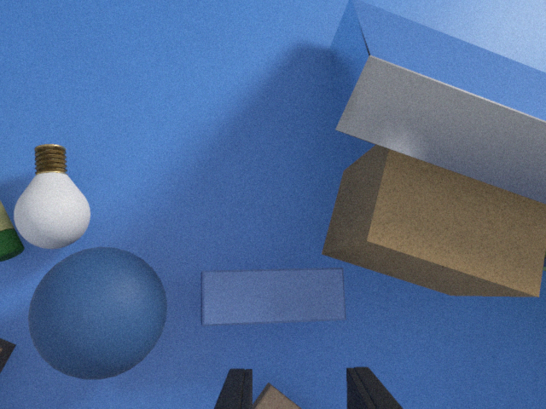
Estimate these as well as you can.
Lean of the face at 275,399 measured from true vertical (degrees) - 90°
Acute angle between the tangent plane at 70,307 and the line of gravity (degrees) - 78°
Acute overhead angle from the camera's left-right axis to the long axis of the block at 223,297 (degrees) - 2°
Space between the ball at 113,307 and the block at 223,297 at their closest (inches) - 0.7 in
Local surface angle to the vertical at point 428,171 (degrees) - 90°
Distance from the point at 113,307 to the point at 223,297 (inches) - 2.3 in
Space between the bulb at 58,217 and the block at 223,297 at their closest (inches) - 2.7 in
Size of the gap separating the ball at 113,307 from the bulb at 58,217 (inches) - 0.4 in
